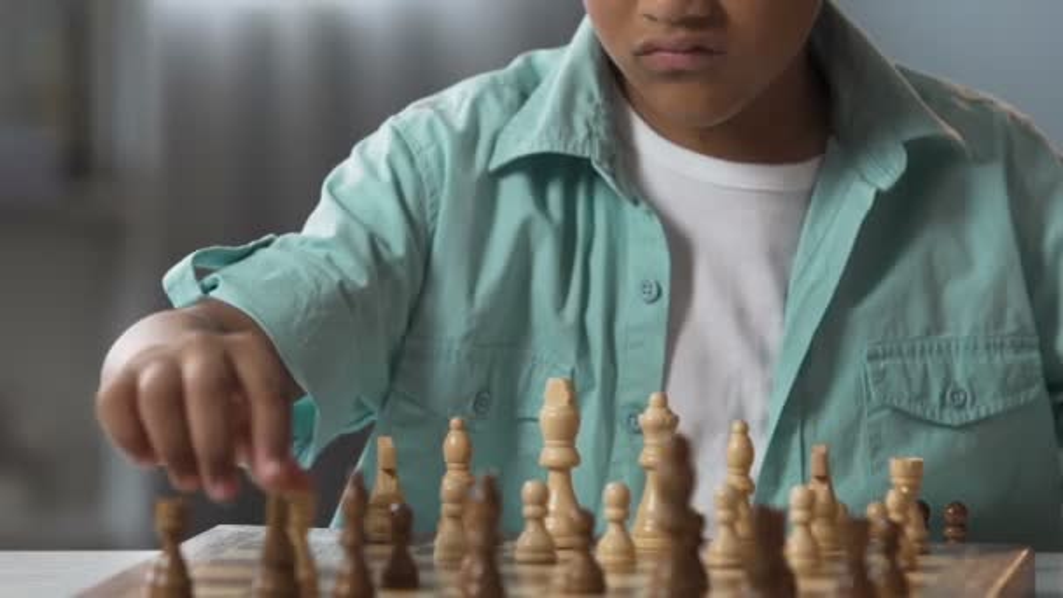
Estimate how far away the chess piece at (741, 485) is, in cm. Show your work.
Edges: (741, 420), (741, 540)
Real size: about 5.5 cm
Size in pixels = 540 - 420 = 120 px
Focal length: about 3250 px
Distance from the camera = focal length * real size / size in pixels = 3250 * 5.5 / 120 = 149.0 cm
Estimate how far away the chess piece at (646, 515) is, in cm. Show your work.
Edges: (662, 392), (640, 556)
Real size: about 7.5 cm
Size in pixels = sqrt((662 - 640)^2 + (556 - 392)^2) = 165 px
Distance from the camera = focal length * real size / size in pixels = 3250 * 7.5 / 165 = 147.7 cm
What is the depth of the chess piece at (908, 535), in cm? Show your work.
Edges: (896, 489), (914, 569)
Real size: about 3.7 cm
Size in pixels = sqrt((914 - 896)^2 + (569 - 489)^2) = 82 px
Distance from the camera = focal length * real size / size in pixels = 3250 * 3.7 / 82 = 146.6 cm
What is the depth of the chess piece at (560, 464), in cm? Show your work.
Edges: (560, 378), (559, 550)
Real size: about 7.8 cm
Size in pixels = sqrt((560 - 559)^2 + (550 - 378)^2) = 172 px
Distance from the camera = focal length * real size / size in pixels = 3250 * 7.8 / 172 = 147.4 cm
